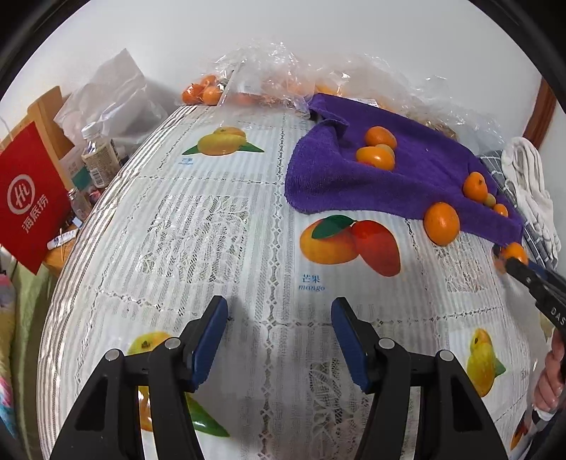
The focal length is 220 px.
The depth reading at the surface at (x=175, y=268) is 0.132 m.
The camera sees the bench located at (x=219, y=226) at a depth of 0.154 m.
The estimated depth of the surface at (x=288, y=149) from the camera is 0.221 m.
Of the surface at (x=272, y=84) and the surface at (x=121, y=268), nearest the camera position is the surface at (x=121, y=268).
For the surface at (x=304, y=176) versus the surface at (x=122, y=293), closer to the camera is the surface at (x=122, y=293).
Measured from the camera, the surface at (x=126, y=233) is 0.143 m away.
